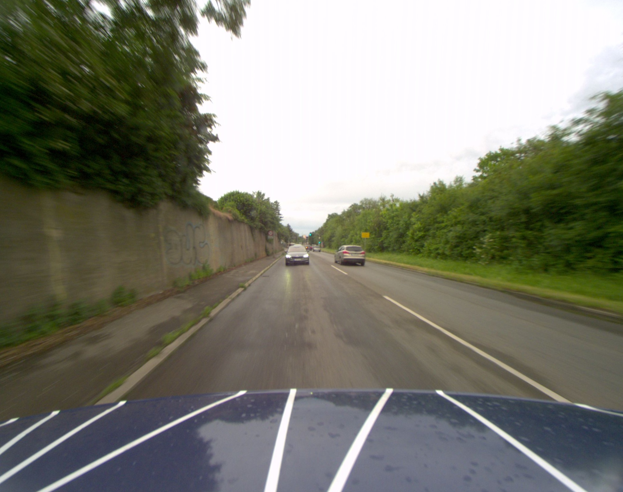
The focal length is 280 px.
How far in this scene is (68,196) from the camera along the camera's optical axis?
507 cm

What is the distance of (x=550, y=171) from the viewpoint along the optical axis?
11926 millimetres

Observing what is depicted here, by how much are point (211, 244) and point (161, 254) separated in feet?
17.1

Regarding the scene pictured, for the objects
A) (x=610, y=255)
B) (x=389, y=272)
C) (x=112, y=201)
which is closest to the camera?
(x=112, y=201)

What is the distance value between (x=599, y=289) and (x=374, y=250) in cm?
2697

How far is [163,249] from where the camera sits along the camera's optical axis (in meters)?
8.57

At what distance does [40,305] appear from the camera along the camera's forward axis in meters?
4.28

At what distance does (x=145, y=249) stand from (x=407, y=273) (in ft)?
43.6

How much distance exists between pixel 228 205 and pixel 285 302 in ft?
54.2

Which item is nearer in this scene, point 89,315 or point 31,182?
point 31,182

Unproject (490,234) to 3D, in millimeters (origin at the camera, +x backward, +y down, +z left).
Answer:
(-17136, -640, -10264)

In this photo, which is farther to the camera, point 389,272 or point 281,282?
point 389,272

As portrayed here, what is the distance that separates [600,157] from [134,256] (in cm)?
1517

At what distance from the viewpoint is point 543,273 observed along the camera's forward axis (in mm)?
12998

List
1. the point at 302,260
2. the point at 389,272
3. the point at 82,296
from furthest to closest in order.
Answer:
the point at 302,260 > the point at 389,272 > the point at 82,296

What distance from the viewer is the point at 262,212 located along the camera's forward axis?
32.0m

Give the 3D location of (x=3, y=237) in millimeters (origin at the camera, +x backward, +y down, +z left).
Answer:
(-3815, -118, 4447)

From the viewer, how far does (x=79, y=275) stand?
16.9 ft

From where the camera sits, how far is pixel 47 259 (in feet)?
14.7

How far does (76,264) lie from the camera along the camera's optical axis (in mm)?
5088

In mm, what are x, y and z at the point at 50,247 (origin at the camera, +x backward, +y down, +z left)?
(-4584, 23, 4474)

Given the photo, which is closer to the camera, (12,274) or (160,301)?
(12,274)

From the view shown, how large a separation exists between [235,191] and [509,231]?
69.2ft
